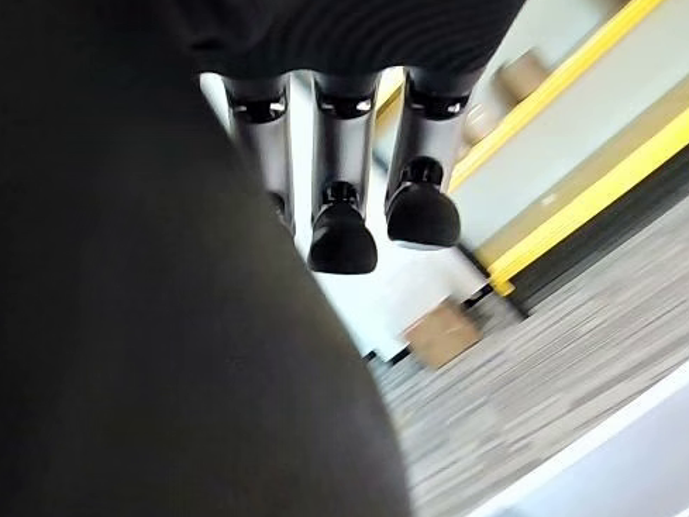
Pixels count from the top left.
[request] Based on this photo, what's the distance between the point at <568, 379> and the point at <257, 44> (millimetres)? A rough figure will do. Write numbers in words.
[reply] One thousand one hundred twenty millimetres.
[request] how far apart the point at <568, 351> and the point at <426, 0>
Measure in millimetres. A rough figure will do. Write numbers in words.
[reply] One thousand one hundred seventy-eight millimetres.
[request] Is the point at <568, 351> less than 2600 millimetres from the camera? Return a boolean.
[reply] True
